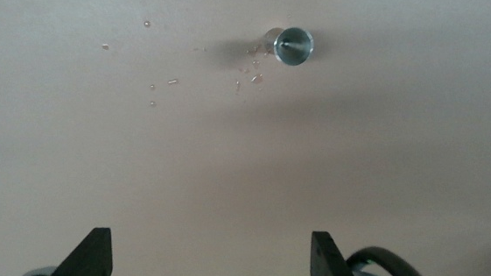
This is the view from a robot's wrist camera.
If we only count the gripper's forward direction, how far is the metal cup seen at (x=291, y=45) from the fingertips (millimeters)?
The metal cup seen at (x=291, y=45) is 283 mm ahead.
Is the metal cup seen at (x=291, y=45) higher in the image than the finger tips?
Yes.
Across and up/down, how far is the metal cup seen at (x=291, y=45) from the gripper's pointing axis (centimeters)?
The sideways and vertical offset from the gripper's axis to the metal cup seen at (x=291, y=45) is 8.5 cm to the right and 13.3 cm up.
